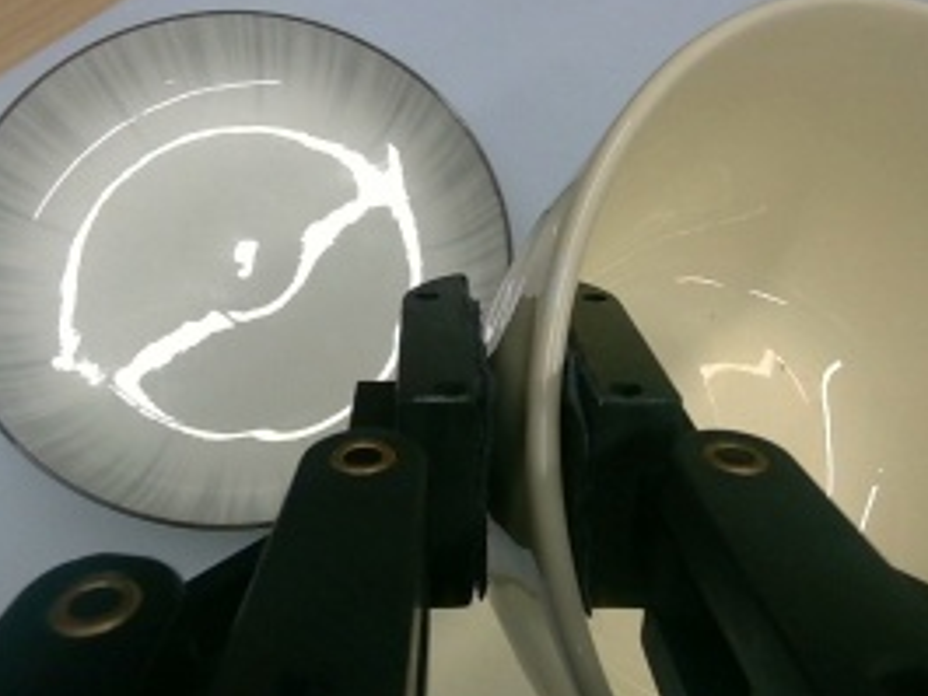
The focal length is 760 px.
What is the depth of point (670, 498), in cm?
7.5
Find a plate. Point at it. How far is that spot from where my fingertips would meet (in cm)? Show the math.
Where the fingertips would meet: at (485, 345), depth ≈ 10.8 cm
Plate: at (225, 183), depth ≈ 27.8 cm
Ahead = object depth − fingertip depth = 27.8 − 10.8 = 17.0 cm
Right of the fingertips ≈ -8.8 cm
Down from the fingertips ≈ -6.7 cm
Straight-line distance = √(ahead² + right² + down²) = √(17.0² + (-8.8)² + (-6.7)²) = 20.3 cm
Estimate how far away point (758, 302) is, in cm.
16.7
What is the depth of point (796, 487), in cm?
7.0
